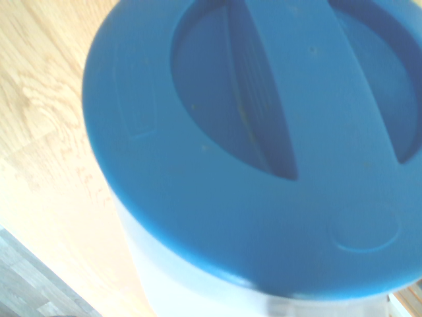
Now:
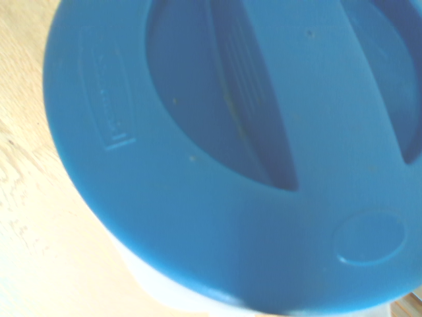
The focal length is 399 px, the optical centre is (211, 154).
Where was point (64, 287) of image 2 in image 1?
[120, 240]
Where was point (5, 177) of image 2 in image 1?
[77, 123]
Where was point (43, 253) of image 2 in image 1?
[104, 203]
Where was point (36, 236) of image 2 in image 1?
[99, 186]
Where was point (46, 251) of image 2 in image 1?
[107, 202]
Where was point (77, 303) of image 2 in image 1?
[129, 258]
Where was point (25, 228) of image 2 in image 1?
[90, 176]
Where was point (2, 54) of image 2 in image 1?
out of view
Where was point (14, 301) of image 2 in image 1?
[71, 249]
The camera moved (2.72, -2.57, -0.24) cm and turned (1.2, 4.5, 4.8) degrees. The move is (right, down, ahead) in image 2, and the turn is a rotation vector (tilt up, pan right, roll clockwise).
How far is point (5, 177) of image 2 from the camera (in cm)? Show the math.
Same point in image 1: (77, 123)
Lens distortion: small
Without the rotation = (77, 123) rotated by (-1.2, -4.5, -4.8) degrees = (39, 144)
Parallax in x = 39 - 5 = 34 px
Pixels from centre = 39 - 211 = -172 px
Depth = (focal length · move right - pixels from centre · move ahead) / parallax = (399 · 2.72 - (-172) · (-0.24)) / 34 = (1085.28 - 41.28) / 34 = 1044 / 34 = 30.7 cm
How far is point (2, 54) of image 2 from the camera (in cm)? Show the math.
Same point in image 1: out of view, so can't triangulate
Estimated depth ≈ 27.9 cm
